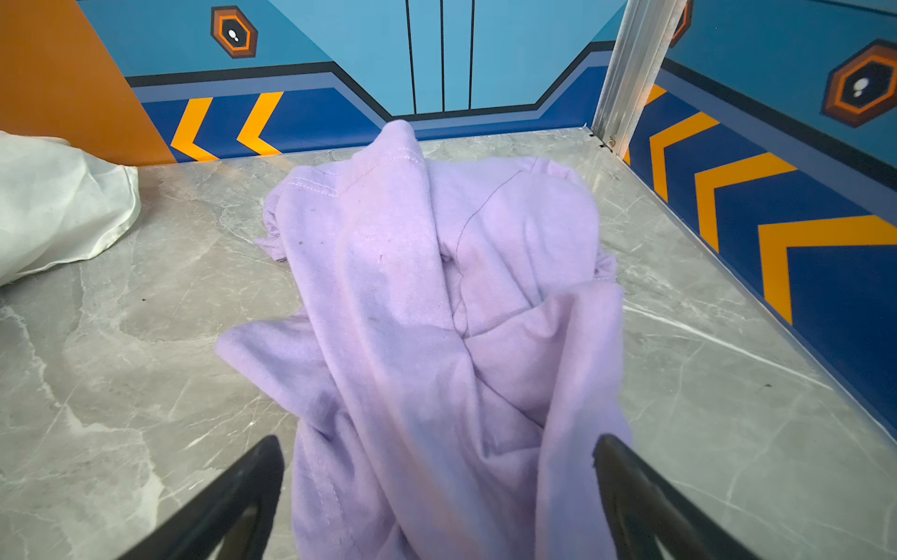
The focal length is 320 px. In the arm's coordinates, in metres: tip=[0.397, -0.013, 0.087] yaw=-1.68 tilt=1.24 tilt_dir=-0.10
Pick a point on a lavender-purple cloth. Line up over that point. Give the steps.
Lavender-purple cloth: at (444, 366)
Where the gripper would land: (441, 505)
Error right in the image ≈ 0.003 m
Error up in the image ≈ 0.047 m
Image right, in the arm's axes = (cos(yaw), sin(yaw)) = (cos(-1.68), sin(-1.68)) = (-0.109, -0.994)
Image up, in the arm's axes = (-sin(yaw), cos(yaw)) = (0.994, -0.109)
Move = error right × image right + error up × image up = 0.003 × (-0.109, -0.994) + 0.047 × (0.994, -0.109) = (0.046, -0.008) m
Target = tip + move = (0.397, -0.013) + (0.046, -0.008) = (0.443, -0.021) m
Length of the move = √(0.046² + (-0.008)²) = 0.047 m
Lined up to begin with (within 0.02 m)? 0.047 ≥ 0.02, so no
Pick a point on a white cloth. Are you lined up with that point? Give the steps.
White cloth: at (70, 199)
Where the gripper would land: (441, 505)
Error right in the image ≈ -0.306 m
Error up in the image ≈ 0.196 m
Image right, in the arm's axes = (cos(yaw), sin(yaw)) = (cos(-1.68), sin(-1.68)) = (-0.109, -0.994)
Image up, in the arm's axes = (-sin(yaw), cos(yaw)) = (0.994, -0.109)
Move = error right × image right + error up × image up = -0.306 × (-0.109, -0.994) + 0.196 × (0.994, -0.109) = (0.228, 0.283) m
Target = tip + move = (0.397, -0.013) + (0.228, 0.283) = (0.625, 0.270) m
Length of the move = √(0.228² + 0.283²) = 0.363 m
Lined up (within 0.02 m)? 0.363 ≥ 0.02, so no
